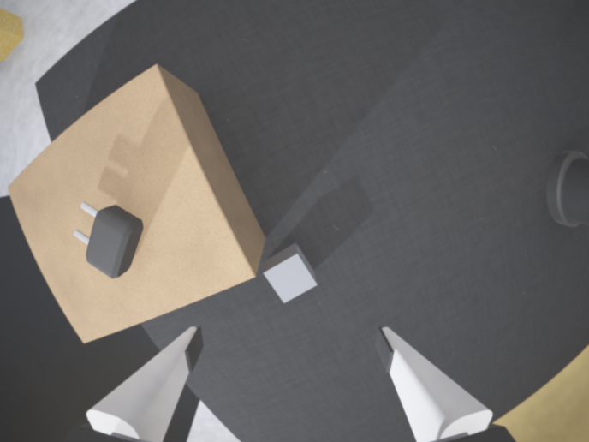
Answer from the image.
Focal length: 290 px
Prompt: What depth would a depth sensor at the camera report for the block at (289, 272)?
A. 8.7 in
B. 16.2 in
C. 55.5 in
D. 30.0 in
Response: A

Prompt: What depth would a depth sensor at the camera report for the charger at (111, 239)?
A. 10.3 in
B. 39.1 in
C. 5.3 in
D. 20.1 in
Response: C

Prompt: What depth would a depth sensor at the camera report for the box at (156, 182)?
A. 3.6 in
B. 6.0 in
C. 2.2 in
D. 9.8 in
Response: B

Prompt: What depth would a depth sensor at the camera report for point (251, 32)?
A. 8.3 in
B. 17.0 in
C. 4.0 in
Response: A

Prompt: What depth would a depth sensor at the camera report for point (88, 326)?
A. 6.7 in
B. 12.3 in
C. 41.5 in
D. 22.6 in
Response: A

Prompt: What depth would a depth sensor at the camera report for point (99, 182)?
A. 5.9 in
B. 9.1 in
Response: A

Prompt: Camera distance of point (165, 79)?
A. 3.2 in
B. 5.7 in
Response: B

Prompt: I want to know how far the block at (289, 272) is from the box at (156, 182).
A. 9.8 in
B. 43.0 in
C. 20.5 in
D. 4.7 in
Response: D

